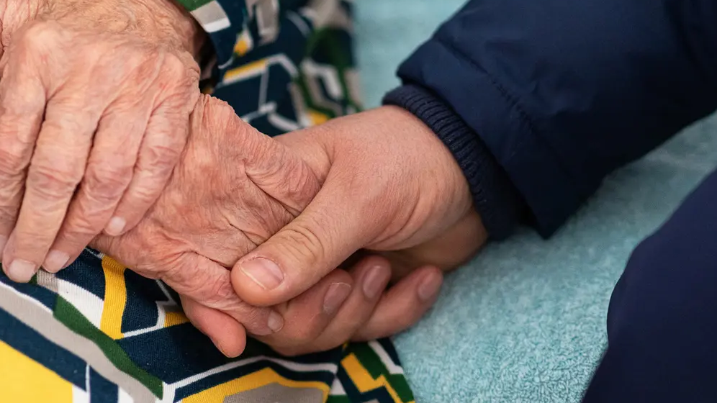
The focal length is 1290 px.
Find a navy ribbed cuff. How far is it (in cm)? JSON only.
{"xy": [469, 159], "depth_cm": 60.9}
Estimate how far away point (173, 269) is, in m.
0.560
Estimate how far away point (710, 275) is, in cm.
47.3
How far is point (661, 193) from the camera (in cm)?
67.1
